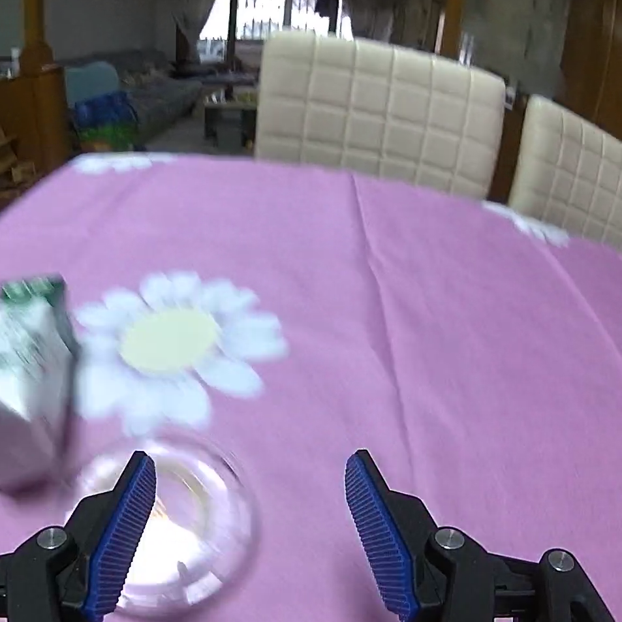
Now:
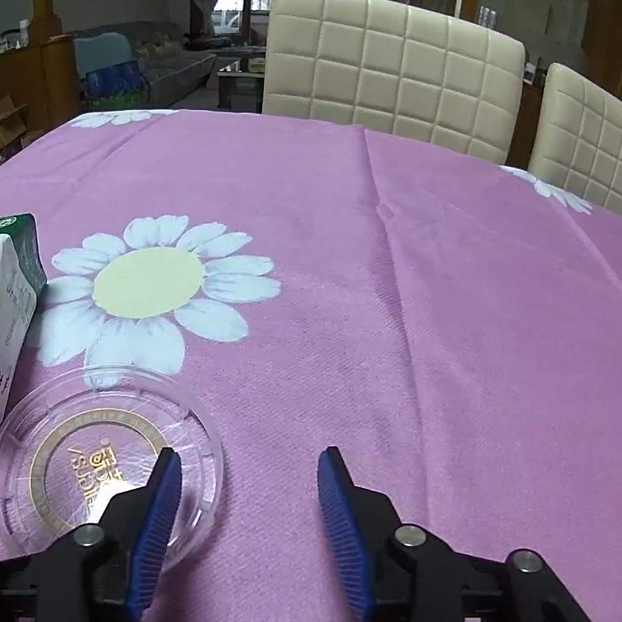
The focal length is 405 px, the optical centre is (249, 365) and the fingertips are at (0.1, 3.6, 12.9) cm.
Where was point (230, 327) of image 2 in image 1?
[246, 382]
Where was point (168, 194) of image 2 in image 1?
[177, 248]
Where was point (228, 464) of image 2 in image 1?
[256, 501]
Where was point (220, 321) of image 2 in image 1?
[238, 377]
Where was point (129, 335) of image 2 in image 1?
[159, 390]
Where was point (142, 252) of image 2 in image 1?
[163, 314]
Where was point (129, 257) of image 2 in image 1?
[152, 319]
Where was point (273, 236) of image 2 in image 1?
[277, 293]
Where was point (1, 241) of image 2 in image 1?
[43, 307]
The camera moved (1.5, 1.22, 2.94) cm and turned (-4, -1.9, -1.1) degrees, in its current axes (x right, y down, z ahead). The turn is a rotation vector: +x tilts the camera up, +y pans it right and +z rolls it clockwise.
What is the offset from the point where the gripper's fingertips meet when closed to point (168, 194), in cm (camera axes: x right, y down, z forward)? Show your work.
Same point in image 1: (177, 248)
Lens distortion: too large to triangulate
Depth ≈ 27.5 cm
Right of the camera ≈ -6.0 cm
Down from the camera ≈ -12.6 cm
Offset = (right, down, depth) − fingertips = (-6.0, -12.6, 27.5) − (0.1, 3.6, 12.9) = (-6.1, -16.2, 14.6) cm
Between the fingers? no
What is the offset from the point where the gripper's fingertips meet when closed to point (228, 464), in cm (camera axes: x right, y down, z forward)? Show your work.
Same point in image 1: (256, 501)
Lens distortion: small
With the camera's turn undone = (256, 501) rotated by (4, 1.9, 1.1) degrees = (267, 471)
Disparity in x = 267 − 228 = 39 px
Pixels from centre = 267 − 249 = 18 px
Depth = (focal length × move right − pixels from centre × move ahead) / disparity = (405 × 1.5 − 18 × 2.94) / 39 = (607.5 − 52.92) / 39 = 554.58 / 39 = 14.2 cm
Right of the camera = (x − centre x) × depth / focal length = (228 − 249) × 14.2 / 405 = -0.7 cm
Down from the camera = (y − centre y) × depth / focal length = (464 − 365) × 14.2 / 405 = 3.5 cm
Offset = (right, down, depth) − fingertips = (-0.7, 3.5, 14.2) − (0.1, 3.6, 12.9) = (-0.8, -0.1, 1.3) cm
Between the fingers? maybe
